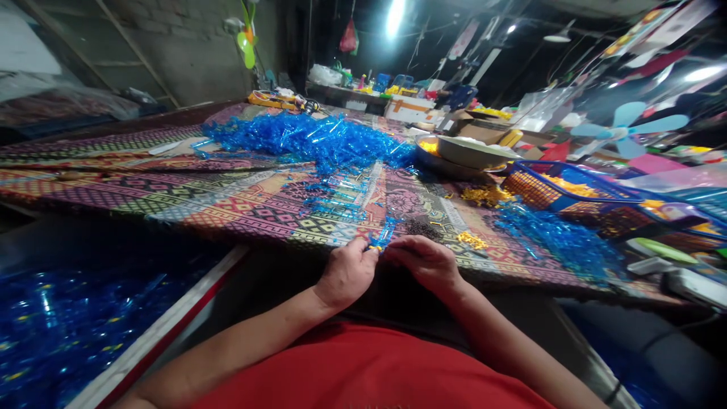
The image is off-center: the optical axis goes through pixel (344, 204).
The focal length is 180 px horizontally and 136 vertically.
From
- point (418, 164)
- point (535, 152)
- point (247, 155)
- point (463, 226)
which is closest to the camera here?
point (463, 226)

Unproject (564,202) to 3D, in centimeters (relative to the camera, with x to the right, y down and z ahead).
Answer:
(60.4, -0.7, 49.2)

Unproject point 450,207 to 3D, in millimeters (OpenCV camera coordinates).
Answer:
(305, 15, 518)

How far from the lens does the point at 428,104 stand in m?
2.211

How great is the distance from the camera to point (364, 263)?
0.762 ft

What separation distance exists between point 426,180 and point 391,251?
18.85 inches

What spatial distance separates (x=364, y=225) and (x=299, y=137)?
0.467m

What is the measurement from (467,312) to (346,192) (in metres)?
0.370

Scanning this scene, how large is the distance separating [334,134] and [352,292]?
24.74 inches

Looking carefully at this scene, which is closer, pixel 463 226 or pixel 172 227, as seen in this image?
pixel 172 227

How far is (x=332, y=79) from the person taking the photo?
2411 mm

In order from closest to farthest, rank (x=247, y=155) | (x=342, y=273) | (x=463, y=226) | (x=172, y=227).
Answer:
(x=342, y=273), (x=172, y=227), (x=463, y=226), (x=247, y=155)

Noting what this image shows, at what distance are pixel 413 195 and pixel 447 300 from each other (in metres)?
0.372

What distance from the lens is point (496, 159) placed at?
0.530 metres

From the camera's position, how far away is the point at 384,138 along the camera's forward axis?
729mm

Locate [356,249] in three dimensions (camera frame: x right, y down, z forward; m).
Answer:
(0.015, 0.082, 0.242)

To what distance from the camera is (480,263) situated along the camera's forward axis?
367 millimetres

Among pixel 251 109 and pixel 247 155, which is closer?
pixel 247 155

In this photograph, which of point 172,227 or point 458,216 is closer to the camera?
point 172,227

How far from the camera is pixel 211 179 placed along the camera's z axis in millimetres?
438

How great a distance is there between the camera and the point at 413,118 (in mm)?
2129

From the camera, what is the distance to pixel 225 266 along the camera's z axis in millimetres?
388

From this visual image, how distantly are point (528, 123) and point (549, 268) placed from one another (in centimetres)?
132.4
